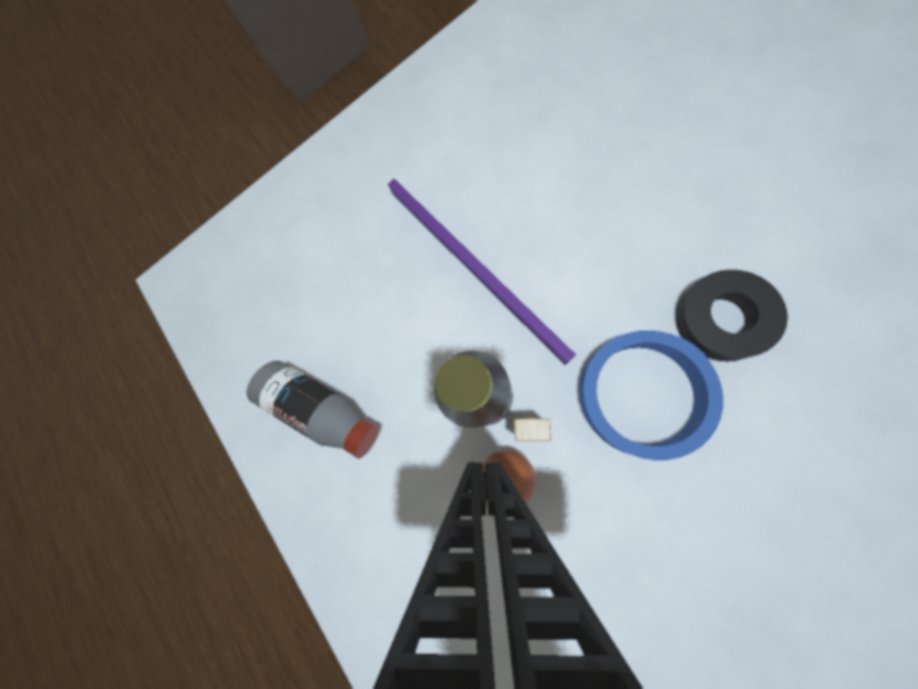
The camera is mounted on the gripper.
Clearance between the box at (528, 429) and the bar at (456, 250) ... 2 inches
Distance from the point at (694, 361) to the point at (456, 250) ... 8 inches
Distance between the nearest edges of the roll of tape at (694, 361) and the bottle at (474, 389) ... 2 inches
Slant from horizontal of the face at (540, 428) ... 0 deg
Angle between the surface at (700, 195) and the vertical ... 90 deg
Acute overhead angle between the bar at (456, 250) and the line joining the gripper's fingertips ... 48 deg
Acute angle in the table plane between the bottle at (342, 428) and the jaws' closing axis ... 27 deg
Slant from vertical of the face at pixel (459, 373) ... 90 deg
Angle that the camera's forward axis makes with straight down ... 15 deg
